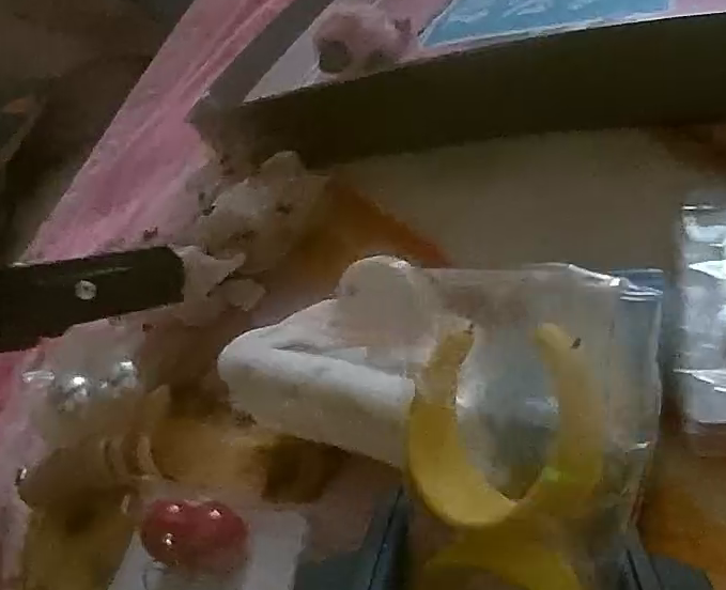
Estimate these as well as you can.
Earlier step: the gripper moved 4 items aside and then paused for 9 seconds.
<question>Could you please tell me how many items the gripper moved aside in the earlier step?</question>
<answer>4 items</answer>
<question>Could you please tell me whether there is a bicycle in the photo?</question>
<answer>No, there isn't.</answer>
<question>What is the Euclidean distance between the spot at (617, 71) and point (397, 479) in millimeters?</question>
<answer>From the spot at (617, 71) to point (397, 479) it is 134 mm.</answer>
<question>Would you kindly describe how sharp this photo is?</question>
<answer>The photo is rather blurry, with many soft edges and little fine detail.</answer>
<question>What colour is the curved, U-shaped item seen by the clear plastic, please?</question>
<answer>The curved item is yellow.</answer>
